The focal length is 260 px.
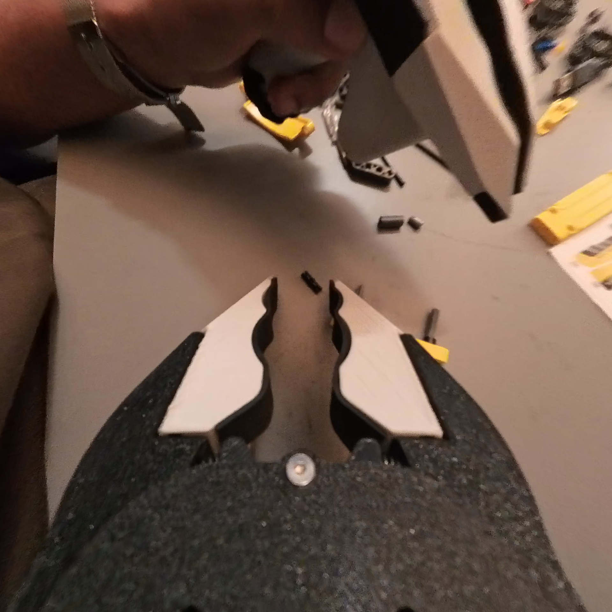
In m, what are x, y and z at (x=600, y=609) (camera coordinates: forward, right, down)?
(0.124, 0.142, 0.146)

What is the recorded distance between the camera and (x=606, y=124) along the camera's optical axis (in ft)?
0.700

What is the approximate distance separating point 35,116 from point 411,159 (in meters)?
0.268

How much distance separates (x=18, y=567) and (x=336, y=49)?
263 mm

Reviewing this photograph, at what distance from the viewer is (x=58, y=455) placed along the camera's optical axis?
138 millimetres

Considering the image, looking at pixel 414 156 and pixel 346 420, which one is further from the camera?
pixel 414 156

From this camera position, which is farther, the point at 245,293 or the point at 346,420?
the point at 245,293

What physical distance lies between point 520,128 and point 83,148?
0.897 ft

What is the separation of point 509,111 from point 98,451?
0.572 feet

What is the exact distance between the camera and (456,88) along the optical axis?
0.076m

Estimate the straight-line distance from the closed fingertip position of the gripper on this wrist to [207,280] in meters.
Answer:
0.066

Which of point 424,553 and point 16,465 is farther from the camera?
point 16,465

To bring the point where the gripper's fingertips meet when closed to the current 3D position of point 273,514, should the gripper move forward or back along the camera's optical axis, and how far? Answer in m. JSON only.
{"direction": "back", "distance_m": 0.107}

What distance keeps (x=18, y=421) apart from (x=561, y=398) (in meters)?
0.300

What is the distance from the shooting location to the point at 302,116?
0.209 meters

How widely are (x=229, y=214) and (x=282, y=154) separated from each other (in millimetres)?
66

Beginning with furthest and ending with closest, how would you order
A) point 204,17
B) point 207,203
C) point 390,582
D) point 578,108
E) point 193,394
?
point 578,108 → point 207,203 → point 204,17 → point 193,394 → point 390,582

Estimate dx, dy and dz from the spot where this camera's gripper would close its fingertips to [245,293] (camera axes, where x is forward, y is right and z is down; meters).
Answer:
(0.014, -0.039, 0.006)

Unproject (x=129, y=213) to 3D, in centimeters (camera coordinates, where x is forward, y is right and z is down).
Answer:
(18.0, -12.3, -6.5)

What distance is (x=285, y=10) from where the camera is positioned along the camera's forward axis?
96 mm

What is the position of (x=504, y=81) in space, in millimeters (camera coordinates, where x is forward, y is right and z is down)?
(98, 76, -86)

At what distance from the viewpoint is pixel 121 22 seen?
12.3cm

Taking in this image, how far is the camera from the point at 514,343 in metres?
0.160

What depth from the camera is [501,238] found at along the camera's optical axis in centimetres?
18.1

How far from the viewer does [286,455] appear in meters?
0.138

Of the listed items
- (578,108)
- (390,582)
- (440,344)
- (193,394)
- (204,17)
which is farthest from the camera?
(578,108)

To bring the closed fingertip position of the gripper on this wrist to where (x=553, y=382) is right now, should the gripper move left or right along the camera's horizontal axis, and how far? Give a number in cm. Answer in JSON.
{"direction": "right", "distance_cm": 14.8}
